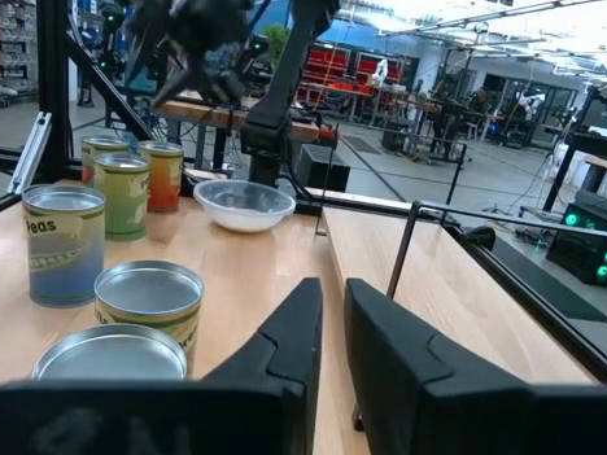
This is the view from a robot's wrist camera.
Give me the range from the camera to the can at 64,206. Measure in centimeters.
Around 36.4 centimeters
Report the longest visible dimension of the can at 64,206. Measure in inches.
Around 4.4 inches
